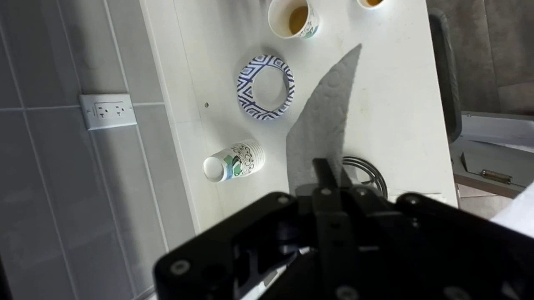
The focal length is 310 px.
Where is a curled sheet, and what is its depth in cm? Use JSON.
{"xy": [316, 136], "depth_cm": 18.0}
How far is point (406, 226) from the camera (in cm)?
9.7
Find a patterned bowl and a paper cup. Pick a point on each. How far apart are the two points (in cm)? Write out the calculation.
Patterned bowl: pixel (265, 82), depth ≈ 74.5 cm
Paper cup: pixel (238, 161), depth ≈ 69.8 cm
Gap across the image ≈ 20.0 cm
Depth gap = 74.5 - 69.8 = 4.7 cm
Total distance = √(gap across the image² + depth gap²) = √(20.0² + 4.7²) = 20.5 cm
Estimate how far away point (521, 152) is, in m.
1.125
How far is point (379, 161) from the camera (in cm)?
67.0
